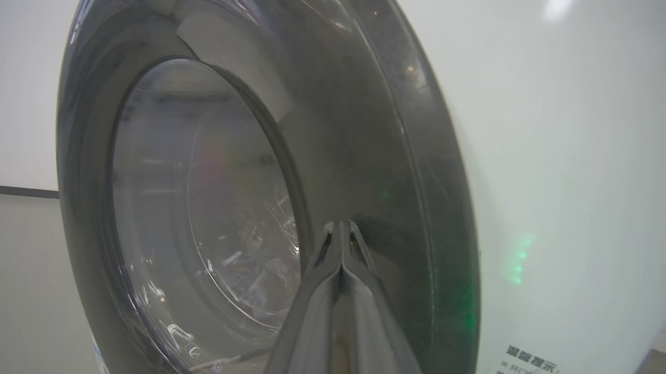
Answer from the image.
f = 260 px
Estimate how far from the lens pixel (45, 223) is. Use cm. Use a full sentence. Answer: The depth of pixel (45, 223) is 91.2 centimetres.
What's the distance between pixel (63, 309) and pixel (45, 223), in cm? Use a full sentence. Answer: The segment joining pixel (63, 309) and pixel (45, 223) has a length of 53.7 centimetres.
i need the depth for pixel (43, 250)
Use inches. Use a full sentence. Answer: In this image, the depth of pixel (43, 250) is roughly 31.5 inches.
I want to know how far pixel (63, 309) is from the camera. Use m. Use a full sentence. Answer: Pixel (63, 309) is at a depth of 0.604 metres.
